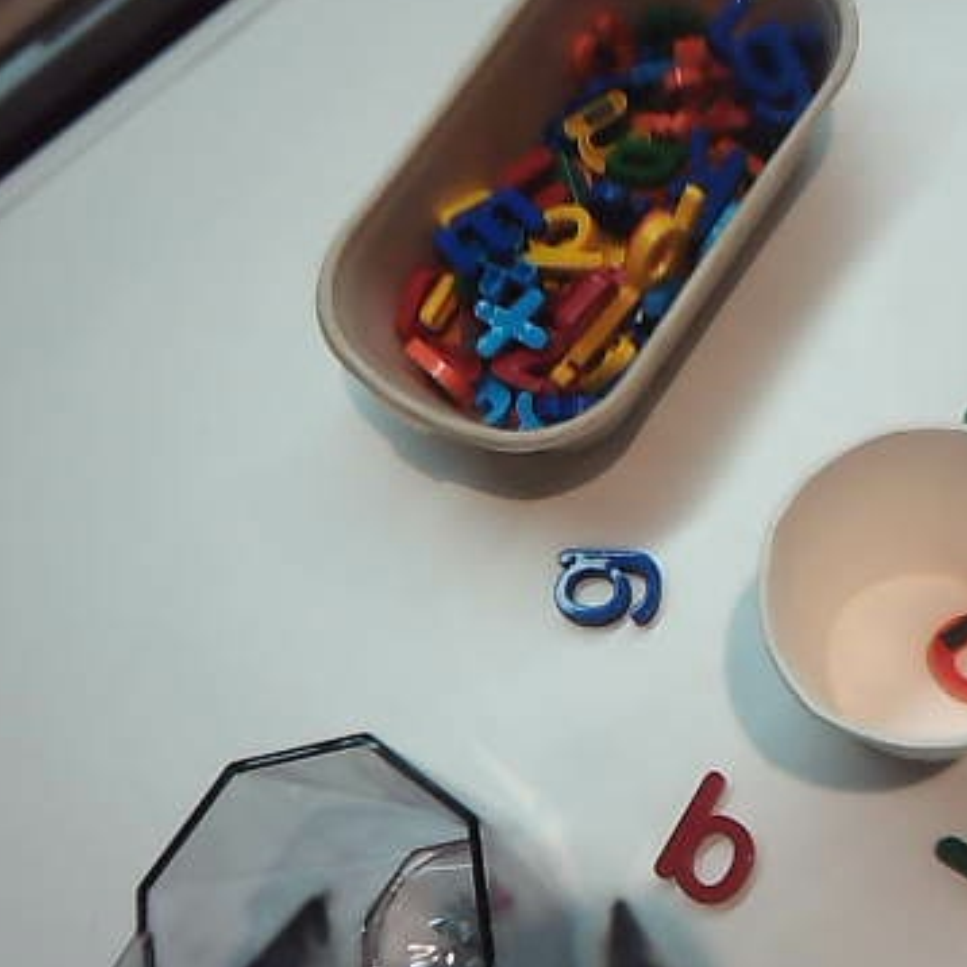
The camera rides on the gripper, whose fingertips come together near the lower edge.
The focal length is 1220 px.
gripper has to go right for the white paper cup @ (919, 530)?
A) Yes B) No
A) Yes

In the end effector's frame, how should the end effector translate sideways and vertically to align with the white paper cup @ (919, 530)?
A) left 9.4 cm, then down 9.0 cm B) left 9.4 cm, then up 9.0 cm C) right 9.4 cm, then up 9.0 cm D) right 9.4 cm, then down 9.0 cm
D) right 9.4 cm, then down 9.0 cm

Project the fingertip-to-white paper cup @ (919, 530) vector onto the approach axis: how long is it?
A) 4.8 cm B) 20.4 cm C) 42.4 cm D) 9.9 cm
B) 20.4 cm

